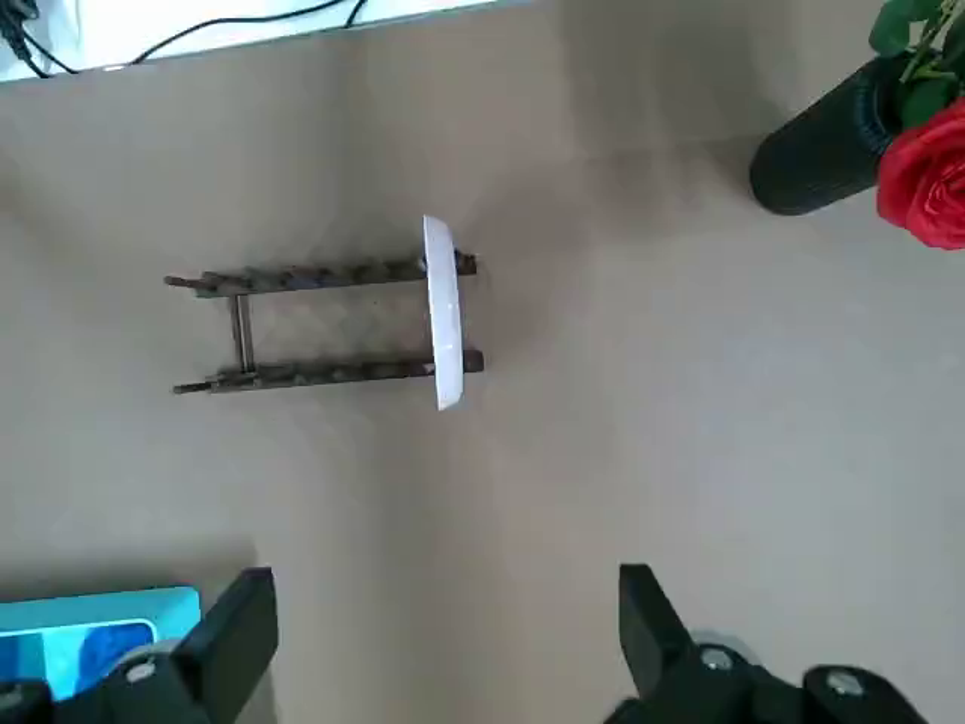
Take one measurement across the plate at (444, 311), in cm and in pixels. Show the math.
True size ≈ 16.3 cm
Opposite edges: (437, 219), (452, 404)
Apparent size = √((452 - 437)² + (404 - 219)²) = 186 px
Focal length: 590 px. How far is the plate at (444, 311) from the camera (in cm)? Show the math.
Distance = focal length × true size / apparent size = 590 × 16.3 / 186 = 51.7 cm
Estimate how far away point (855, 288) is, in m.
0.645
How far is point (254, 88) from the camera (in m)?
0.645
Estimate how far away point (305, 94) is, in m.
0.644
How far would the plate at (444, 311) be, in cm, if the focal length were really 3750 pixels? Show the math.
Distance = focal length × true size / apparent size = 3750 × 16.3 / 186 = 328.6 cm
